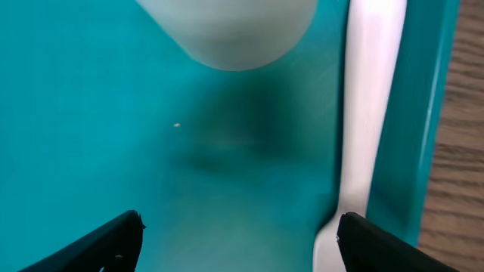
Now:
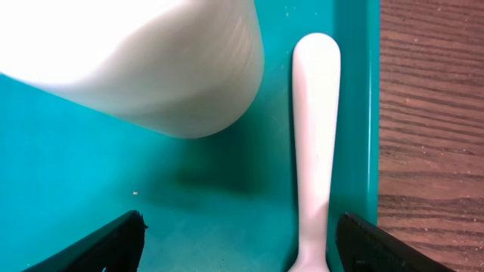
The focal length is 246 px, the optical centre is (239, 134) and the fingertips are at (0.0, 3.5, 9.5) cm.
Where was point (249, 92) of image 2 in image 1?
[301, 24]
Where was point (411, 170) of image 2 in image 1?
[473, 119]
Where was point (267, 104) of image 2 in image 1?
[321, 36]
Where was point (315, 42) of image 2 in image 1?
out of view
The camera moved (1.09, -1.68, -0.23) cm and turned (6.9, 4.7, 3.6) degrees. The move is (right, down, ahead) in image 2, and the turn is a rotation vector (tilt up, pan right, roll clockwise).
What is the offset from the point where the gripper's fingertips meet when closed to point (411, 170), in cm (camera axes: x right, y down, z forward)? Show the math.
Same point in image 1: (473, 119)
Lens distortion: small
With the camera's turn undone = (473, 119) rotated by (-6.9, -4.7, -3.6) degrees = (436, 136)
Parallax in y = 136 - 170 = -34 px
Pixels from centre = 136 - 134 = 2 px
Depth = (focal length * move down - pixels from centre * move ahead) / parallax = (246 * (-1.68) - 2 * (-0.23)) / (-34) = (-413.28 - (-0.46)) / (-34) = -412.82 / (-34) = 12.1 cm
Right of the camera = (x - centre x) * depth / focal length = (411 - 239) * 12.1 / 246 = 8.5 cm
Down from the camera = (y - centre y) * depth / focal length = (170 - 134) * 12.1 / 246 = 1.8 cm
Offset = (right, down, depth) - fingertips = (8.5, 1.8, 12.1) - (0.0, 3.5, 9.5) = (8.5, -1.7, 2.6) cm
Between the fingers? no
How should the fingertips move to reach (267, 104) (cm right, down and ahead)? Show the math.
Same point in image 1: (321, 36)
Lens distortion: small
With the camera's turn undone = (321, 36) rotated by (-6.9, -4.7, -3.6) degrees = (291, 67)
Parallax in y = 67 - 104 = -37 px
Pixels from centre = 67 - 134 = -67 px
Depth = (focal length * move down - pixels from centre * move ahead) / parallax = (246 * (-1.68) - (-67) * (-0.23)) / (-37) = (-413.28 - 15.41) / (-37) = -428.69 / (-37) = 11.6 cm
Right of the camera = (x - centre x) * depth / focal length = (267 - 239) * 11.6 / 246 = 1.3 cm
Down from the camera = (y - centre y) * depth / focal length = (104 - 134) * 11.6 / 246 = -1.4 cm
Offset = (right, down, depth) - fingertips = (1.3, -1.4, 11.6) - (0.0, 3.5, 9.5) = (1.3, -4.9, 2.1) cm
Between the fingers? no
